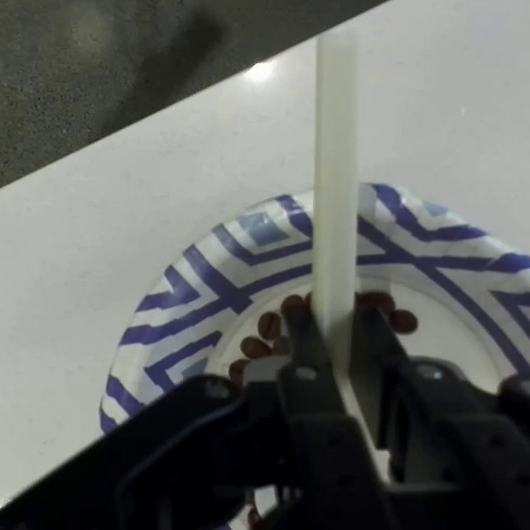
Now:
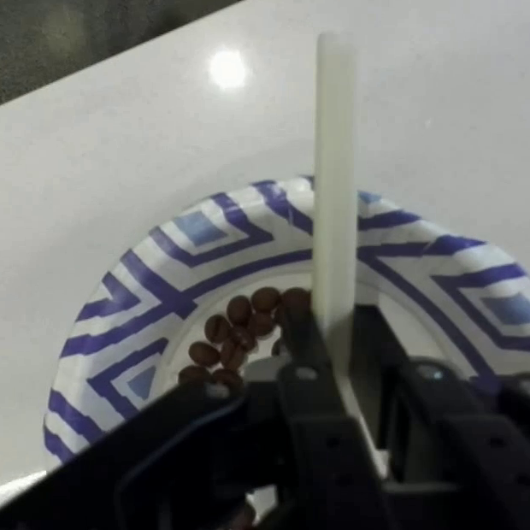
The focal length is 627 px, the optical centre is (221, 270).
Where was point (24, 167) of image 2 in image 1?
[107, 212]
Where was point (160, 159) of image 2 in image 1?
[242, 200]
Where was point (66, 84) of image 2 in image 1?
[144, 128]
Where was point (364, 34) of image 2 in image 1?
[447, 66]
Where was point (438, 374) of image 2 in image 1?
on the gripper
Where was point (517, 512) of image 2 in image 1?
on the gripper
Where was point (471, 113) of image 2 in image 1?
out of view
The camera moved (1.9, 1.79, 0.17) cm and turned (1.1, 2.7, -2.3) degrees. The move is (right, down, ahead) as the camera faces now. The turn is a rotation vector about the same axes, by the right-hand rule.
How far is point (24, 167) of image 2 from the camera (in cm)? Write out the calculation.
In image 1: (107, 212)
Lens distortion: small
With the camera's turn undone = (107, 212) rotated by (-1.1, -2.7, 2.3) degrees = (79, 218)
Shift in x = 79 - 24 = 55 px
Pixels from centre = 79 - 221 = -142 px
Depth = (focal length * move right - pixels from centre * move ahead) / shift = (627 * 1.9 - (-142) * 0.17) / 55 = (1191.3 - (-24.14)) / 55 = 1215.44 / 55 = 22.1 cm
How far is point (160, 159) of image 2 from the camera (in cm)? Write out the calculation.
In image 1: (242, 200)
Lens distortion: small
With the camera's turn undone = (242, 200) rotated by (-1.1, -2.7, 2.3) degrees = (215, 213)
Shift in x = 215 - 160 = 55 px
Pixels from centre = 215 - 221 = -6 px
Depth = (focal length * move right - pixels from centre * move ahead) / shift = (627 * 1.9 - (-6) * 0.17) / 55 = (1191.3 - (-1.02)) / 55 = 1192.32 / 55 = 21.7 cm
